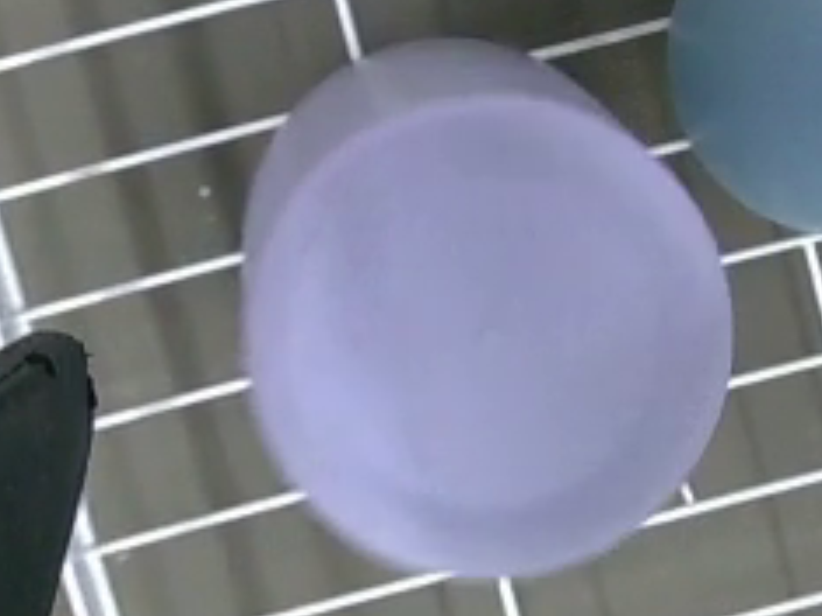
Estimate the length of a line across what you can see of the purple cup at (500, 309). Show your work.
Real size ≈ 6.8 cm
Endpoints: (243, 309), (729, 309)
Size in pixels = 729 - 243 = 486 px
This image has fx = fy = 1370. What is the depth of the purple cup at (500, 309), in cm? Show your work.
Depth = focal length × real size / size in pixels = 1370 × 6.8 / 486 = 19.2 cm
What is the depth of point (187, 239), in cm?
33.6
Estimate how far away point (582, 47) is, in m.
0.336
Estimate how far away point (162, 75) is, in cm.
33.4
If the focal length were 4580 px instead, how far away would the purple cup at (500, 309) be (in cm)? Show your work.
Depth = focal length × real size / size in pixels = 4580 × 6.8 / 486 = 64.1 cm
